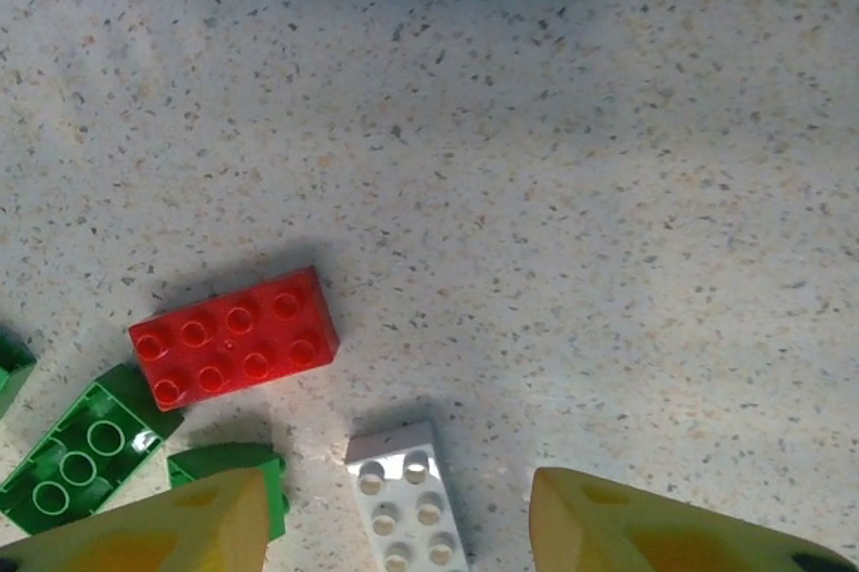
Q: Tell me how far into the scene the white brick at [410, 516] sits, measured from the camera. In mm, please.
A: Approximately 202 mm.
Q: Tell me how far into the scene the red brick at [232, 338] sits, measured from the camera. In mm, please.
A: Approximately 193 mm.
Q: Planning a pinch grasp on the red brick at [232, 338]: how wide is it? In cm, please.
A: It measures about 3 cm.
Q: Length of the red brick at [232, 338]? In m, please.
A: Roughly 0.07 m at its longest.
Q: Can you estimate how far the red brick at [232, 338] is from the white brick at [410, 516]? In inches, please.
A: 3 in
